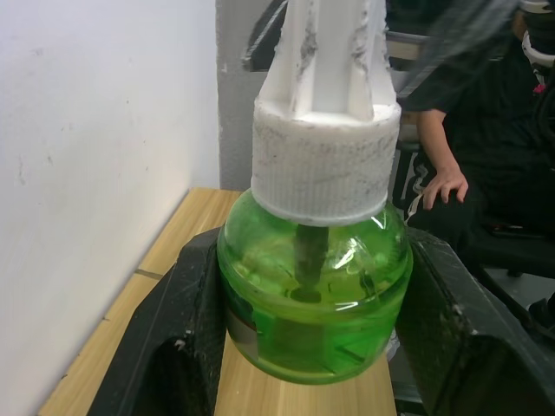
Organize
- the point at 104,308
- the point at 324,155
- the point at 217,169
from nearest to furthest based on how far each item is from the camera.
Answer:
the point at 324,155, the point at 104,308, the point at 217,169

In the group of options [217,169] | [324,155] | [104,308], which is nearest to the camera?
[324,155]

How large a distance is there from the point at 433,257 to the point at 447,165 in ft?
2.897

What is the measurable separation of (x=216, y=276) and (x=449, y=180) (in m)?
0.892

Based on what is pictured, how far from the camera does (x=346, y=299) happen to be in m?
0.064

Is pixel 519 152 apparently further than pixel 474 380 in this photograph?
Yes

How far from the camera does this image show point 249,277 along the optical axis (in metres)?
0.066

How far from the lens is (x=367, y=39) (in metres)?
0.055

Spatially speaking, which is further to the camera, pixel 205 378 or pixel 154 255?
pixel 154 255

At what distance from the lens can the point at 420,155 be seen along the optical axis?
912mm

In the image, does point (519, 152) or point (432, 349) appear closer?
point (432, 349)

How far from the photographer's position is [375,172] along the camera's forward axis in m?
0.059

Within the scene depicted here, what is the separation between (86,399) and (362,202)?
333 mm

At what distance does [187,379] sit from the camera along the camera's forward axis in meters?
0.060

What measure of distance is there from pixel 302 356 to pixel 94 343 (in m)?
0.332

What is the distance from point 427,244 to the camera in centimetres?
7.5

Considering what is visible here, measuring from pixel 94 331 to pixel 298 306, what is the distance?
0.350 metres

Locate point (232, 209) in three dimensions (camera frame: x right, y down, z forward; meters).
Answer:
(-0.010, 0.001, 0.076)

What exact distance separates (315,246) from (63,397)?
1.087ft

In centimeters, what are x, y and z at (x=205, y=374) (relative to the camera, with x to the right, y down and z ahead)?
(-1.3, 3.0, 6.1)

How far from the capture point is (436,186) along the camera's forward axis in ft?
2.803

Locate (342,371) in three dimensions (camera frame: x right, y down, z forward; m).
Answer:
(0.014, 0.035, 0.072)

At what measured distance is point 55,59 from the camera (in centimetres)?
26.7
